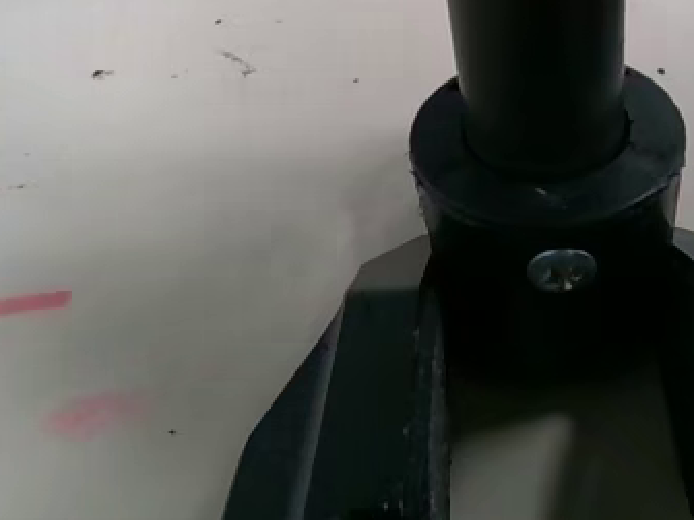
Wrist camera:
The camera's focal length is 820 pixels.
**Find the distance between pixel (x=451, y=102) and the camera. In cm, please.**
8.6 centimetres

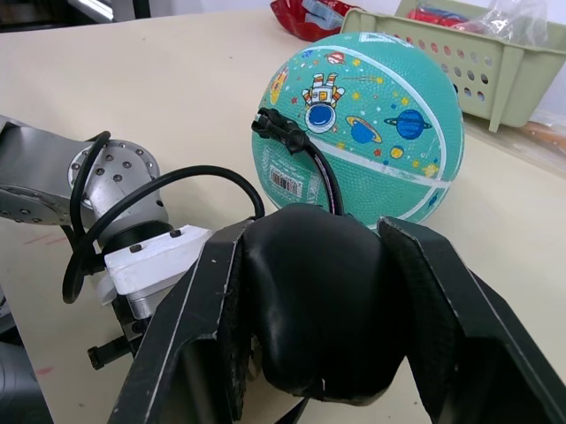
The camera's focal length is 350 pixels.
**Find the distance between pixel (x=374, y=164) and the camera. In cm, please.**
23.5 centimetres

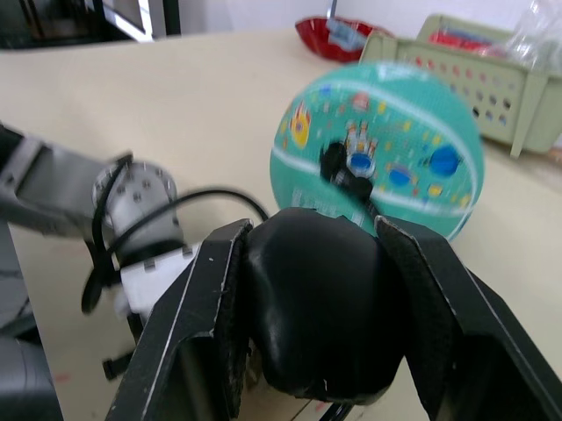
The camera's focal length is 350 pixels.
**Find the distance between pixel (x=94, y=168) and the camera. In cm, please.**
25.0 centimetres

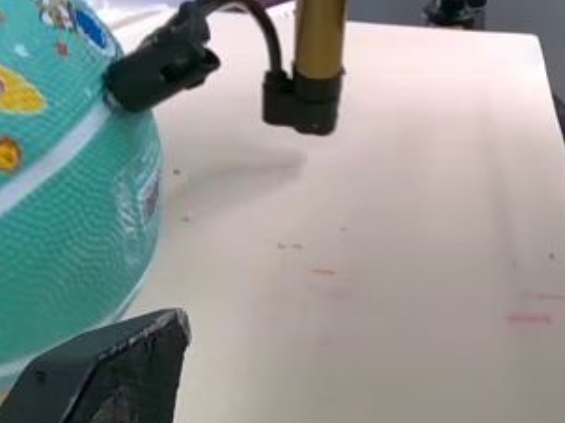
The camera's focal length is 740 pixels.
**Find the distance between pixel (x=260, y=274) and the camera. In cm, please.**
34.1 centimetres

